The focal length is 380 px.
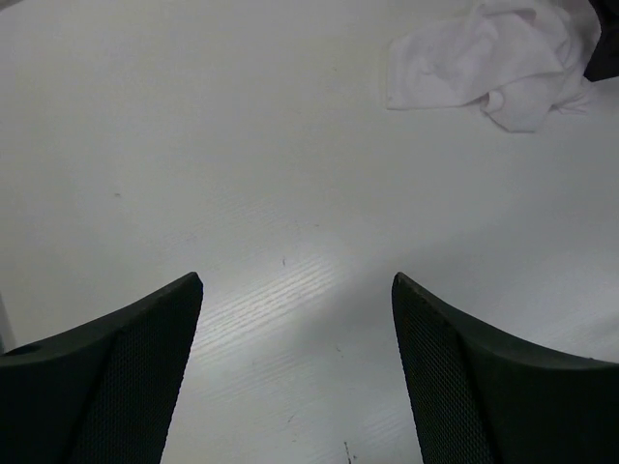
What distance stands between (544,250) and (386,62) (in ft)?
0.840

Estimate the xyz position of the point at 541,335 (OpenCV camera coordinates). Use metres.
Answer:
(0.223, 0.097, 0.362)

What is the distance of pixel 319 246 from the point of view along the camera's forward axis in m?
0.386

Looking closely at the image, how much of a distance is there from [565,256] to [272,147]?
31.6 centimetres

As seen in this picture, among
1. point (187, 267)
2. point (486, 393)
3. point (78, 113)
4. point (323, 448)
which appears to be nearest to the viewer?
point (486, 393)

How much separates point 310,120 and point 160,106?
169 millimetres

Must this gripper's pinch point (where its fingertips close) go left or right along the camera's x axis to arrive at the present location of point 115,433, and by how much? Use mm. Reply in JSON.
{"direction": "left", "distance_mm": 37}

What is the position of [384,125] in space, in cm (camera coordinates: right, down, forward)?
(7.9, -11.7, 40.2)

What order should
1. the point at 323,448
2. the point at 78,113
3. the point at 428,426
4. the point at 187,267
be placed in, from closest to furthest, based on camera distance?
the point at 428,426 < the point at 323,448 < the point at 187,267 < the point at 78,113

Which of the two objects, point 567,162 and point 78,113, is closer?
point 567,162

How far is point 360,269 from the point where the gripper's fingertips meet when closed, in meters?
0.238

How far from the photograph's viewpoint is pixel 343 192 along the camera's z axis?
1.289ft

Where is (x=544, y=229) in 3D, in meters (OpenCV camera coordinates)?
(0.234, -0.006, 0.376)

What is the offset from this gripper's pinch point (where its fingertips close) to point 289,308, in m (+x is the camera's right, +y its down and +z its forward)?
(-0.014, 0.056, 0.228)

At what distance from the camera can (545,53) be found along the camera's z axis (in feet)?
1.328

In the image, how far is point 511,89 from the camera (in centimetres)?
40.0

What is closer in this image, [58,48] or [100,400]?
[100,400]

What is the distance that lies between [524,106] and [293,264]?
11.55 inches

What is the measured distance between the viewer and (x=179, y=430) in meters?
0.365

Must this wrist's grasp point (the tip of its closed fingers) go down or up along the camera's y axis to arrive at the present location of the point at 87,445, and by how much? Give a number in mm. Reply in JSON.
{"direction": "down", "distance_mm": 25}

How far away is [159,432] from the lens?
0.354ft

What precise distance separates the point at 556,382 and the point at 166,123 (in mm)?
437

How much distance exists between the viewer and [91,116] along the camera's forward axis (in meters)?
0.423

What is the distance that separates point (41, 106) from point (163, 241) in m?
0.219

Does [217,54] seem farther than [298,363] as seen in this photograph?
Yes

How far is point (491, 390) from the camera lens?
0.067 m

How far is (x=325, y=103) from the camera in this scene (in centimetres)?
41.0
